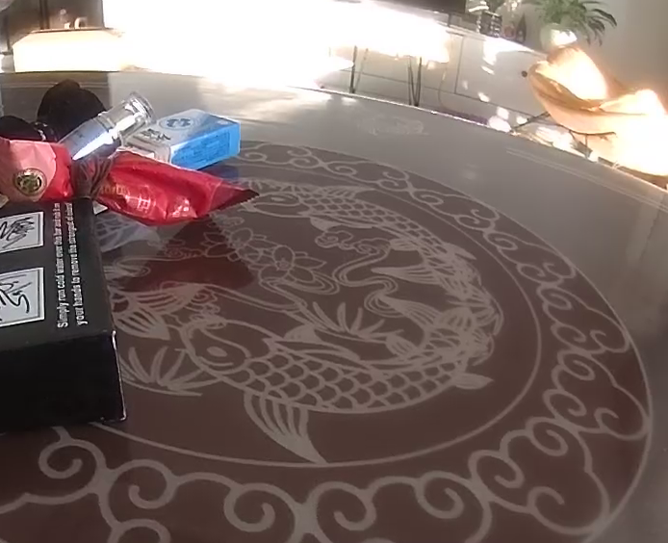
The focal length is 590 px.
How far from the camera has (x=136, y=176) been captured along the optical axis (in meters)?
0.253

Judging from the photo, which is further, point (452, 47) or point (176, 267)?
point (452, 47)

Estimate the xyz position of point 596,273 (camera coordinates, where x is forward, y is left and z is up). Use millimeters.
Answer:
(338, -160, 8)

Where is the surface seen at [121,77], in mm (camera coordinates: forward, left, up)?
(582, 208, 217)

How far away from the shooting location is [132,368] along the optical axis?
201 mm

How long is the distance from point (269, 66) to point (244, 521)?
9.683 ft

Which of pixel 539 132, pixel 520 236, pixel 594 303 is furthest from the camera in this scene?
pixel 539 132

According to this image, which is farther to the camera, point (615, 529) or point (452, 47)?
point (452, 47)

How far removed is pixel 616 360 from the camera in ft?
0.858

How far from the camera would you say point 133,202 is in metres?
0.248

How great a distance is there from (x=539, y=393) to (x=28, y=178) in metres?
0.221

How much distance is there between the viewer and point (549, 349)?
0.257 m

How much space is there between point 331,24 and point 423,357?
111.13 inches

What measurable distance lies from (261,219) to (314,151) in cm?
12.0

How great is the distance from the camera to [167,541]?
0.468ft

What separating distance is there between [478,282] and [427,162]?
0.557ft

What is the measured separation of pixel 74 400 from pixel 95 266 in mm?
46

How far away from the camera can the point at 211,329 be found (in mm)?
226

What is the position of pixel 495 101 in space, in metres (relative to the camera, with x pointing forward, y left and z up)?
(2.697, -0.788, 0.837)

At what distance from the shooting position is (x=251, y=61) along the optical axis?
9.445 ft

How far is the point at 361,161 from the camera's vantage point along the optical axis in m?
0.414

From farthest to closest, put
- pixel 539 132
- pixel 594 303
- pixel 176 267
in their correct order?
1. pixel 539 132
2. pixel 594 303
3. pixel 176 267

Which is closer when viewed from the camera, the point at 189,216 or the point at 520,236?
the point at 189,216
